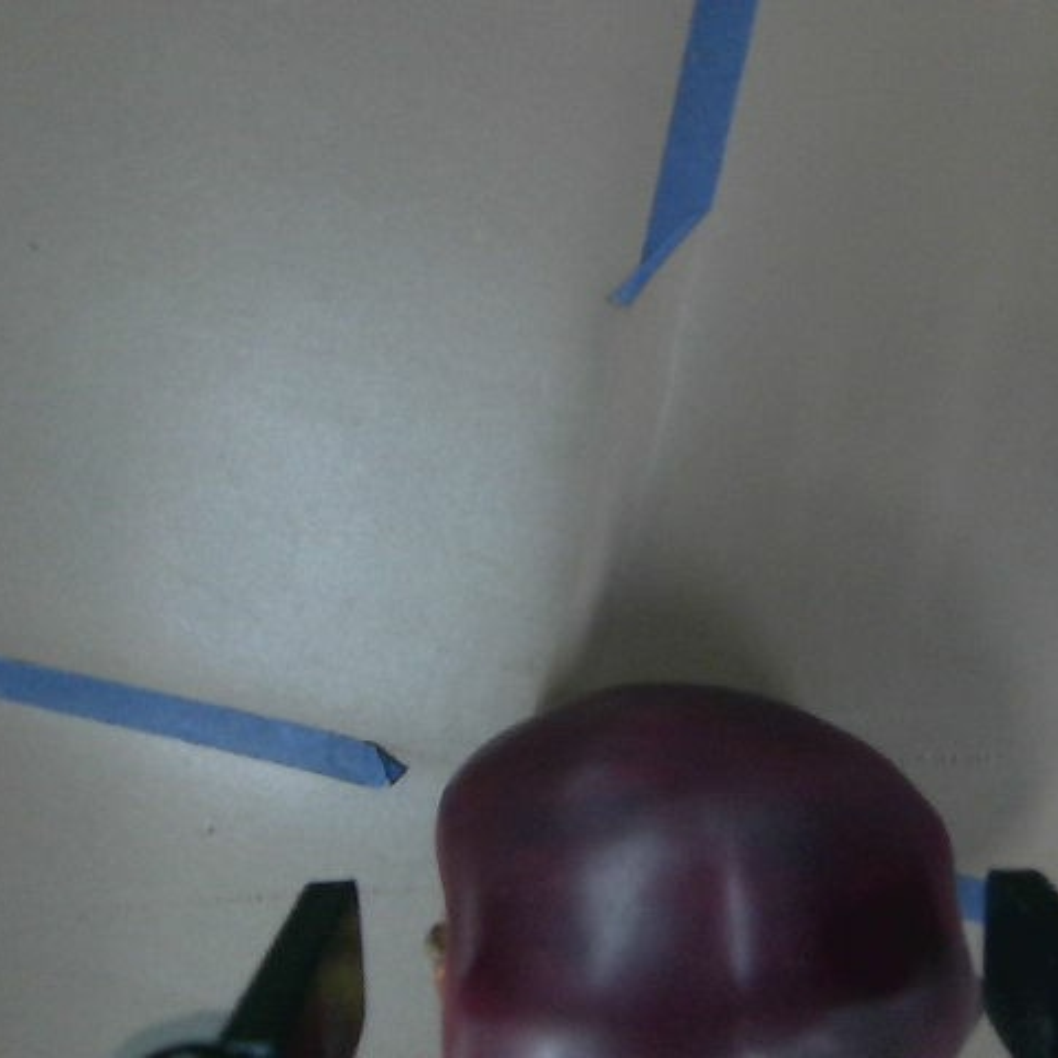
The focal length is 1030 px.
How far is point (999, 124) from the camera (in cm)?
16.5
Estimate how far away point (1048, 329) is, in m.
0.173
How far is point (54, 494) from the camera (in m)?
0.200
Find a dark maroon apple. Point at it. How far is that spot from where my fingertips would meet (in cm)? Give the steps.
Where the fingertips would meet: at (666, 898), depth ≈ 16.0 cm
Dark maroon apple: at (691, 871), depth ≈ 14.2 cm
Forward = object depth - fingertip depth = 14.2 - 16.0 = -1.8 cm
Right of the fingertips ≈ 0.2 cm
Down from the fingertips ≈ -1.0 cm
Total distance = sqrt(forward^2 + right^2 + down^2) = sqrt((-1.8)^2 + 0.2^2 + (-1.0)^2) = 2.1 cm
